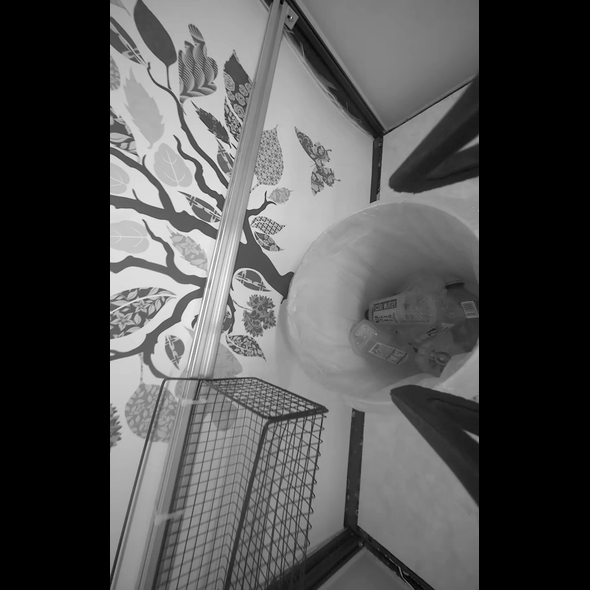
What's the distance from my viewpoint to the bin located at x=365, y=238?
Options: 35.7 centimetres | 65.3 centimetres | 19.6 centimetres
35.7 centimetres
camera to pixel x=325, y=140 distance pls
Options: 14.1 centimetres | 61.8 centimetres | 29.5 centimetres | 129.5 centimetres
61.8 centimetres
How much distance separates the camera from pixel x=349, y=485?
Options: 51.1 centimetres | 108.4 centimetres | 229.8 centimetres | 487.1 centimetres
51.1 centimetres
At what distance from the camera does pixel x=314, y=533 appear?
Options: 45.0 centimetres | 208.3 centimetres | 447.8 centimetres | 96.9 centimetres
45.0 centimetres
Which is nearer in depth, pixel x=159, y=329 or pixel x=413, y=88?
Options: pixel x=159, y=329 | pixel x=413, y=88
pixel x=159, y=329
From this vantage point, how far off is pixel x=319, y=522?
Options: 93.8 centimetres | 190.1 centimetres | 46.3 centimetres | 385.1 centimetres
46.3 centimetres
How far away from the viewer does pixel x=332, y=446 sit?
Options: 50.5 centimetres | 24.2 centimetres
50.5 centimetres
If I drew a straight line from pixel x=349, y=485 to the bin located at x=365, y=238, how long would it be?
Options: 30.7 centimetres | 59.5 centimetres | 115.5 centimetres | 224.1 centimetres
59.5 centimetres
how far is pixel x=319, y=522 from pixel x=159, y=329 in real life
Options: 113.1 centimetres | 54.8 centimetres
54.8 centimetres
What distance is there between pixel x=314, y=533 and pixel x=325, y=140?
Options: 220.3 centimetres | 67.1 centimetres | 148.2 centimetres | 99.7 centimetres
99.7 centimetres
